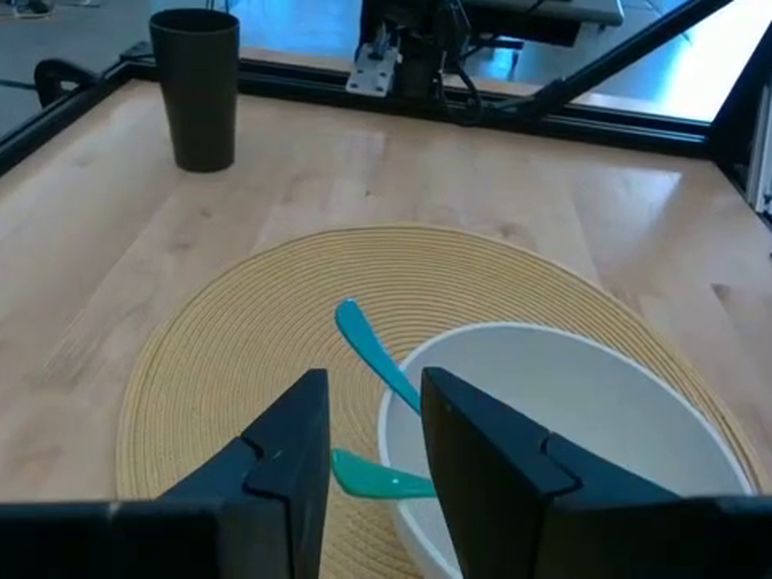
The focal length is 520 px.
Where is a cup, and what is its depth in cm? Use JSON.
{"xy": [206, 49], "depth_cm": 42.5}
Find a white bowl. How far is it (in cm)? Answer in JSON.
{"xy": [563, 378], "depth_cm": 26.8}
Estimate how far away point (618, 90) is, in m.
0.706
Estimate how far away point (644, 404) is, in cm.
24.6
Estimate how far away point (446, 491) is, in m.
0.090
